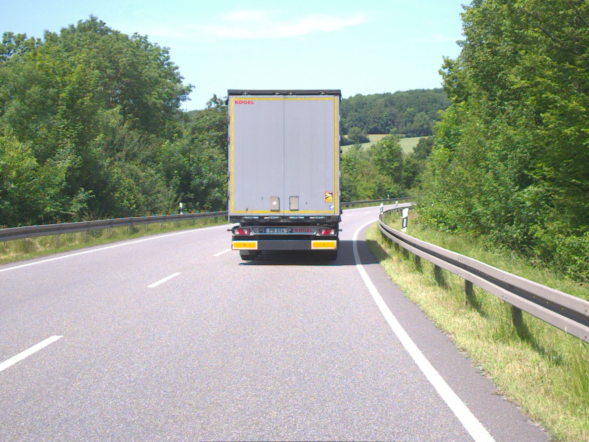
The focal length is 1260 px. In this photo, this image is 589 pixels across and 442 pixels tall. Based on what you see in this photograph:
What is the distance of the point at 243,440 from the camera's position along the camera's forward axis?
8.00 meters

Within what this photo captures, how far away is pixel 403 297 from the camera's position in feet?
63.2

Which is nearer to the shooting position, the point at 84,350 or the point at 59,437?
the point at 59,437

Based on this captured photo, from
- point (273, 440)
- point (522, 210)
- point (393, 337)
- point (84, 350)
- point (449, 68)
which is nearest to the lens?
point (273, 440)

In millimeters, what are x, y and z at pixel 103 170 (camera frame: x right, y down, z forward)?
(-8897, -2344, 58599)

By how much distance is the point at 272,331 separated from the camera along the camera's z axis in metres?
14.5

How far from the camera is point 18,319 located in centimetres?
1573

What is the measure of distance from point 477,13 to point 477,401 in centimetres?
2105

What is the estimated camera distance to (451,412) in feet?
29.8

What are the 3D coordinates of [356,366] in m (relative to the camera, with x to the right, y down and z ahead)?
(0.56, 1.32, 11.52)

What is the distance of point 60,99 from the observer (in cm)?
5148

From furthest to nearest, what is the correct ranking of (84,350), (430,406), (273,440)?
(84,350)
(430,406)
(273,440)

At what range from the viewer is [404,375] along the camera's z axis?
10.9m

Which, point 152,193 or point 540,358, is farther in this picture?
point 152,193

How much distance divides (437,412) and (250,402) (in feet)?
4.71

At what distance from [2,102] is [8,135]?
1388mm

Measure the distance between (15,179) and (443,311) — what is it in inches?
1192

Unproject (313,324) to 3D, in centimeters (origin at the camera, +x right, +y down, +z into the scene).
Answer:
(23, 124, 1529)

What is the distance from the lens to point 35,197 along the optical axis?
150ft

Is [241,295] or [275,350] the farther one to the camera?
[241,295]

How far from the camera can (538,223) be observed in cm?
3096

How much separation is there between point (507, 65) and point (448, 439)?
92.1 feet

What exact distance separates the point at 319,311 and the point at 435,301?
5.85 feet
